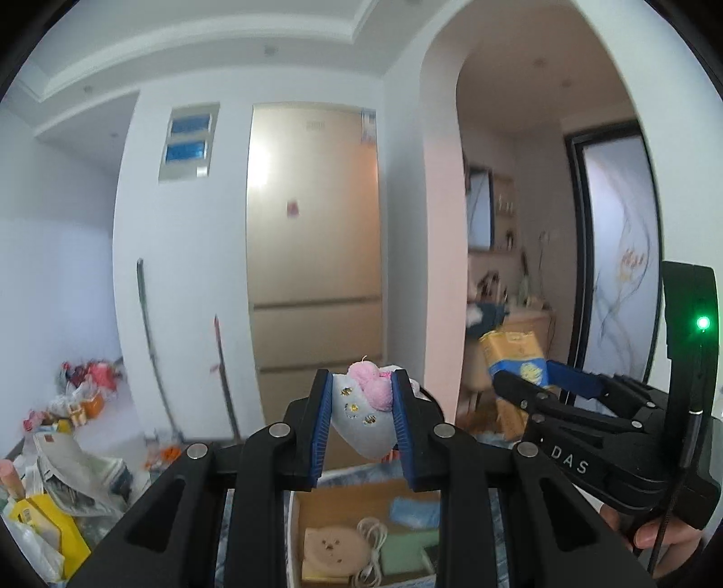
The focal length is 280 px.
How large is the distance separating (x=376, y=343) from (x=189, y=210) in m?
1.23

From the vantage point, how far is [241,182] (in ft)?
4.37

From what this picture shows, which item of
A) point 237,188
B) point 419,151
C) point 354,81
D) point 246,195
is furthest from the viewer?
point 354,81

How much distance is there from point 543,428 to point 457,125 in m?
1.57

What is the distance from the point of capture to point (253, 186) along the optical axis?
0.91 metres

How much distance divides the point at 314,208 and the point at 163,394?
1418mm

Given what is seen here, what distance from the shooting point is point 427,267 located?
126.2cm

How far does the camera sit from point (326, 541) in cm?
25.5

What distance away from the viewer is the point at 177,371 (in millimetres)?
1347

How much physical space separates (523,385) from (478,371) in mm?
1459

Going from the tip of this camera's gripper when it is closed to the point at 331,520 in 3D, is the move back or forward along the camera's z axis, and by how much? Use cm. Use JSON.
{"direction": "forward", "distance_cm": 19.4}

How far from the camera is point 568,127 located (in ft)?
4.37

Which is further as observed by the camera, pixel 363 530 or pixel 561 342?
pixel 561 342

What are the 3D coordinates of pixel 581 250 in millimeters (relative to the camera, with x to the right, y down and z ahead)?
(1561, -386, 1486)

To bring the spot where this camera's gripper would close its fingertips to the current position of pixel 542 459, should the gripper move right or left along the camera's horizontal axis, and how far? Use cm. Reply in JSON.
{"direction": "right", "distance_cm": 5.0}

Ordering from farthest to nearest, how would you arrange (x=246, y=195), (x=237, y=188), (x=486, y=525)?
(x=237, y=188), (x=246, y=195), (x=486, y=525)

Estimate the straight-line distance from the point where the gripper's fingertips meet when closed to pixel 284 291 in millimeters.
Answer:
916

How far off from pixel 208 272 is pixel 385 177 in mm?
1193

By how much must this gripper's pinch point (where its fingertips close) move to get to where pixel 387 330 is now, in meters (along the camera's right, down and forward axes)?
(0.164, 0.125, 1.601)

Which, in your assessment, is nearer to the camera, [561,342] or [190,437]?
[190,437]

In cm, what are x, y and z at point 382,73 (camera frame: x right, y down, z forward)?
(14.5, -161.2, 143.3)

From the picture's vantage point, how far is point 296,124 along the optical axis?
913mm

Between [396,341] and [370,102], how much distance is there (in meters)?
1.57

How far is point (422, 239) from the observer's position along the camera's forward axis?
1.29m

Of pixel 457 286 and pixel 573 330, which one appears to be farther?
pixel 573 330

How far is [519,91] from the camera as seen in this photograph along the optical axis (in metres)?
1.22

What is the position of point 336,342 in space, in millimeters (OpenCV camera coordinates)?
(-95, 145, 1082)
